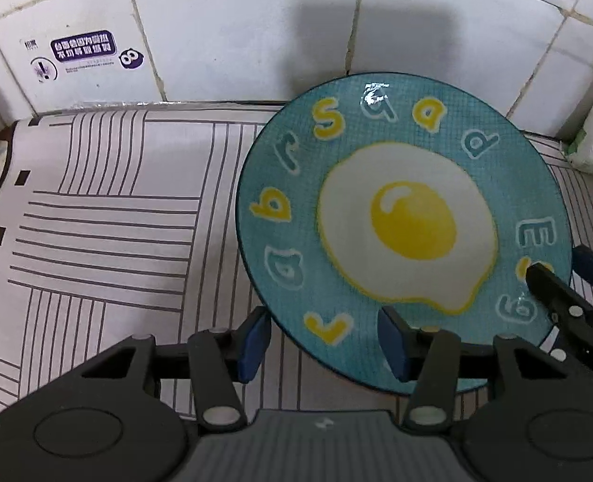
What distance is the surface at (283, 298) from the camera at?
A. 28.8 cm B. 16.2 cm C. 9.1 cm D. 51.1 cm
B
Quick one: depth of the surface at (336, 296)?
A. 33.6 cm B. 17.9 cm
B
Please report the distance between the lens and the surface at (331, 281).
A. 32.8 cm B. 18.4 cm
B
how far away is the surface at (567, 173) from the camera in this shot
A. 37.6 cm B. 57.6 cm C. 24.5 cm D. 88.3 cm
C
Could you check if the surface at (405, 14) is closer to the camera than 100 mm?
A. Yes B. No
B
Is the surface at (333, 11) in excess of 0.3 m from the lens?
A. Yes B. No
B
